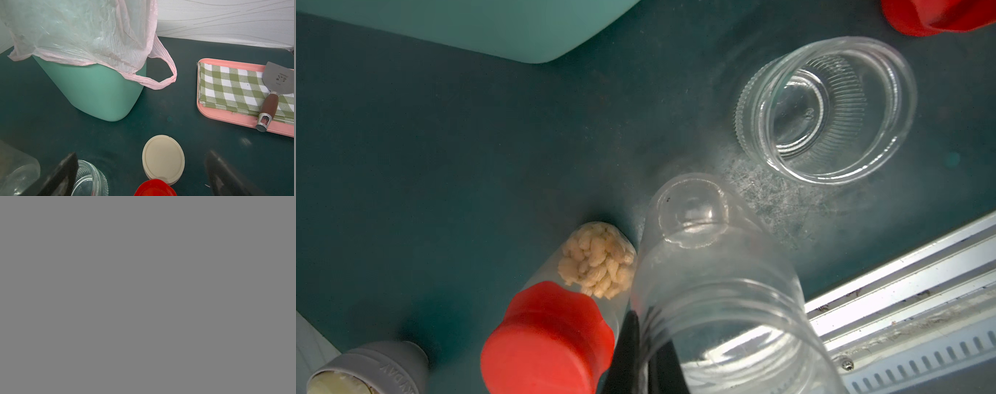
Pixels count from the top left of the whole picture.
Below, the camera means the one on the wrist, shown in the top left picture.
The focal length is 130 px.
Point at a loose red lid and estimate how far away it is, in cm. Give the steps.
Position in the image: (154, 193)
Opposite edges: (136, 191), (174, 191)
Span in the image = 174 − 136 = 38 px
Real span ≈ 6.1 cm
Depth = focal length × real span / span in the image = 130 × 6.1 / 38 = 20.9 cm
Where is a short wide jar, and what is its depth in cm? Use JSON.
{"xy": [89, 184], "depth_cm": 23.9}
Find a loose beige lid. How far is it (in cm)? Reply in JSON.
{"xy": [163, 159], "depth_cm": 24.7}
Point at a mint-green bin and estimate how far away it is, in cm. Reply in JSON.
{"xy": [94, 93], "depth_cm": 24.7}
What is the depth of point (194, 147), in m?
0.273
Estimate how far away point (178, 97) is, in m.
0.364
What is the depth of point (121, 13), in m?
0.167
